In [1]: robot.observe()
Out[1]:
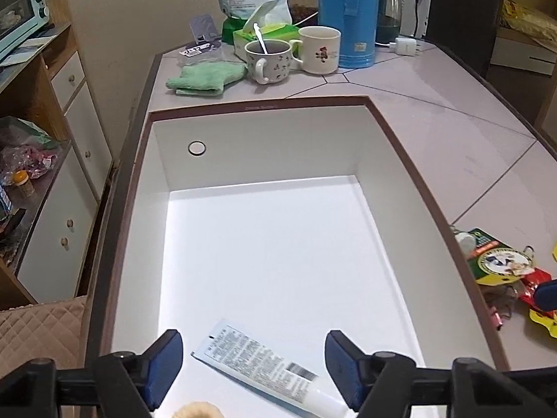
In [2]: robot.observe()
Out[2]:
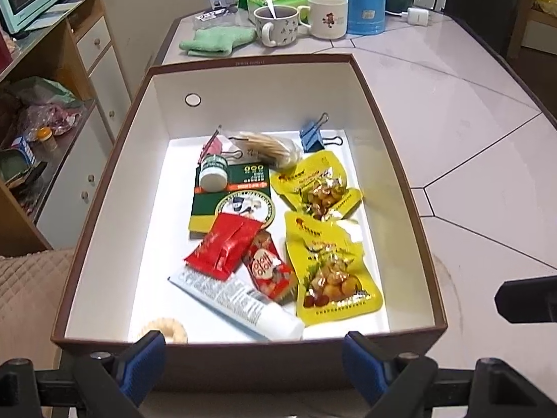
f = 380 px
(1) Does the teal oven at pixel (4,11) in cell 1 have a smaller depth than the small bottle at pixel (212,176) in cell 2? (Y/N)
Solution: N
